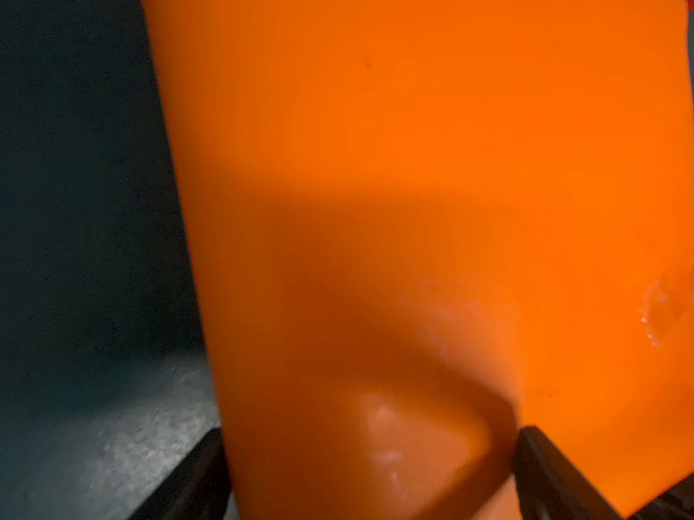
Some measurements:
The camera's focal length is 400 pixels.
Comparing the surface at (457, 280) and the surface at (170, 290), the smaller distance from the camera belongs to the surface at (457, 280).
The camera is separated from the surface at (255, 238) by 69 millimetres.
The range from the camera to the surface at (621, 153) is 94 millimetres.
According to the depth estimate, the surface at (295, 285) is 71 millimetres from the camera.
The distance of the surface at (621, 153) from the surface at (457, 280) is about 57 millimetres.
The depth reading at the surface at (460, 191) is 77 millimetres.
